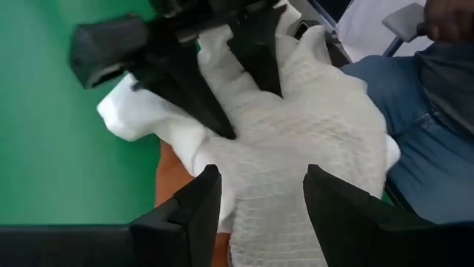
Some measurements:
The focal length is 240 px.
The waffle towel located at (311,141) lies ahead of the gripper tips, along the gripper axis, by 0.066 m.
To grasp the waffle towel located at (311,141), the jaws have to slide right.
